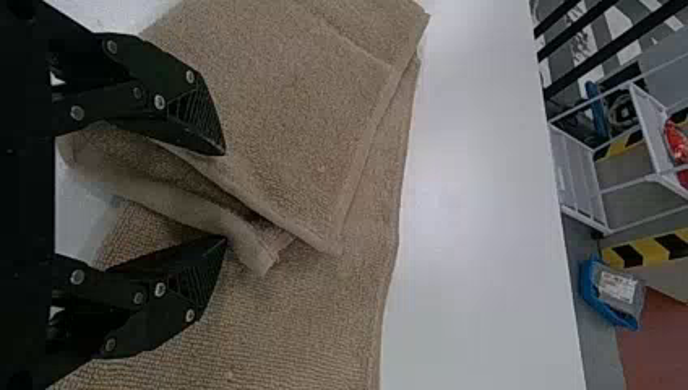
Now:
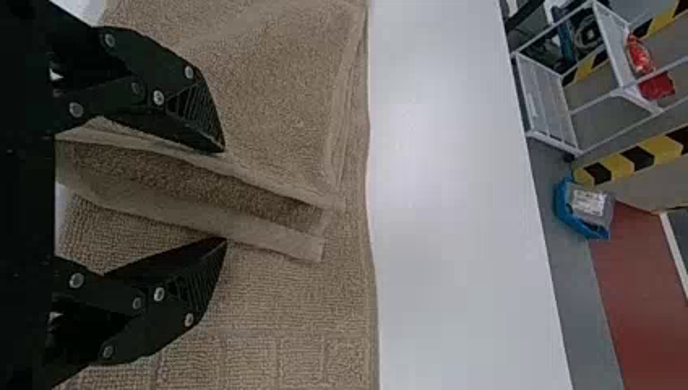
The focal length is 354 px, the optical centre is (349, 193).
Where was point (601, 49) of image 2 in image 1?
[636, 129]
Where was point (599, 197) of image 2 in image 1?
[629, 282]
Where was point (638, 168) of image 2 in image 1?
[674, 256]
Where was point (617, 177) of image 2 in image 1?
[649, 263]
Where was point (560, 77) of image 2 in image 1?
[592, 151]
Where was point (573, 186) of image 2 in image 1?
[601, 266]
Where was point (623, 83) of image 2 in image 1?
[661, 169]
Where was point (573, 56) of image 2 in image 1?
[606, 131]
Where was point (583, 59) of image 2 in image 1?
[616, 136]
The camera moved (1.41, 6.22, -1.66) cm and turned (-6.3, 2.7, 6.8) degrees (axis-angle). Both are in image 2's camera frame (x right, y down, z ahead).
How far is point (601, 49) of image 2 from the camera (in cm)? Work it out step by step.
Same point in image 1: (636, 129)
Lens distortion: small
Corrected for the turn = (636, 129) rotated by (6.3, -2.7, -6.8) degrees = (606, 58)
Parallax in y = 58 - 49 = 9 px, too small to triangulate
Estimated depth ~ 193.9 cm
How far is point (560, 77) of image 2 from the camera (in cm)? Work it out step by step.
Same point in image 1: (592, 151)
Lens distortion: small
Corrected for the turn = (592, 151) rotated by (6.3, -2.7, -6.8) degrees = (565, 85)
Parallax in y = 85 - 77 = 8 px, too small to triangulate
Estimated depth ~ 211.3 cm
